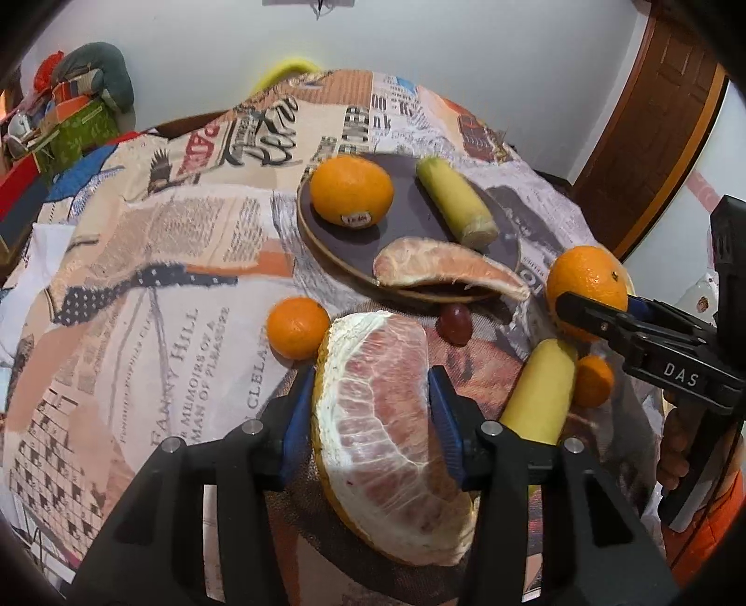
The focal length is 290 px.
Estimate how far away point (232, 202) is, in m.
0.21
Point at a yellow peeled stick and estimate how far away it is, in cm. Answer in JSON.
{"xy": [470, 219], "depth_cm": 20.7}
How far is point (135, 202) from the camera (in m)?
0.22
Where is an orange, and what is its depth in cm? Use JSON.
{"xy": [296, 322], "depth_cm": 13.7}
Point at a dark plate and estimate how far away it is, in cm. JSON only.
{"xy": [413, 213], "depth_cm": 24.4}
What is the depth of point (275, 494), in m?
0.10
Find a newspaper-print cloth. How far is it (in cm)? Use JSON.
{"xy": [143, 344], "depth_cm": 12.7}
